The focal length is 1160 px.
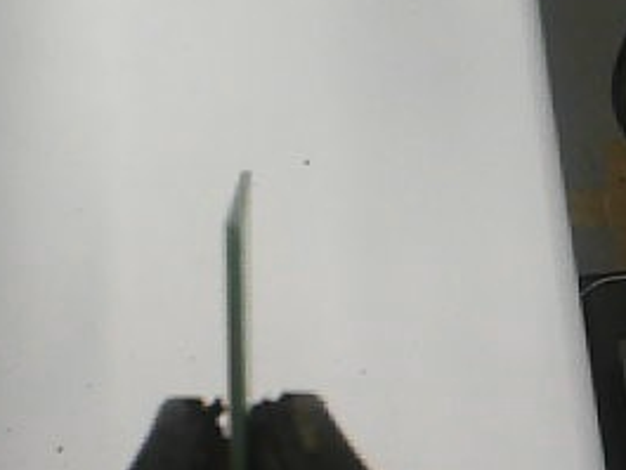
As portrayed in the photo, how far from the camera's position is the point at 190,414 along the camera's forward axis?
11.4 cm

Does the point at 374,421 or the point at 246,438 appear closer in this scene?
the point at 246,438

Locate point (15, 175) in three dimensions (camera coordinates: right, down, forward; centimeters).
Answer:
(-10.0, -2.0, 38.2)

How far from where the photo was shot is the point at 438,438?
357 mm

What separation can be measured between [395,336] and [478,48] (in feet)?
0.342

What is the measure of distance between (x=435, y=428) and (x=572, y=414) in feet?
0.136

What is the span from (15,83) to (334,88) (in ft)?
0.360

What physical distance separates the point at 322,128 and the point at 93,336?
0.102 metres

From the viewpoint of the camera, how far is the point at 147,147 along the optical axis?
38.6 cm

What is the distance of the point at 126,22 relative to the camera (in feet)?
1.313

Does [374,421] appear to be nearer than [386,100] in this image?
Yes

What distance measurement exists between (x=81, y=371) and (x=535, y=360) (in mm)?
141

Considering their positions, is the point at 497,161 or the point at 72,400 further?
the point at 497,161

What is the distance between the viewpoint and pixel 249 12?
402 millimetres

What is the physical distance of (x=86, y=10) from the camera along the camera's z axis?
0.402 m

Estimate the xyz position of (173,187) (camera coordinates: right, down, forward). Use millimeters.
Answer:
(-46, -16, 382)

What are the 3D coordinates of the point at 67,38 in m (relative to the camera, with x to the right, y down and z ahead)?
(-0.086, -0.068, 0.398)

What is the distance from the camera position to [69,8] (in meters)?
0.402

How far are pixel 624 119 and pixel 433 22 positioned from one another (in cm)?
12.4

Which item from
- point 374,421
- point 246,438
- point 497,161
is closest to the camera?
point 246,438

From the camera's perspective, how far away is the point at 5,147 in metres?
0.385

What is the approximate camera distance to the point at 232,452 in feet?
0.367

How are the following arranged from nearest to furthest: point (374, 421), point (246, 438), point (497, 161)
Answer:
1. point (246, 438)
2. point (374, 421)
3. point (497, 161)
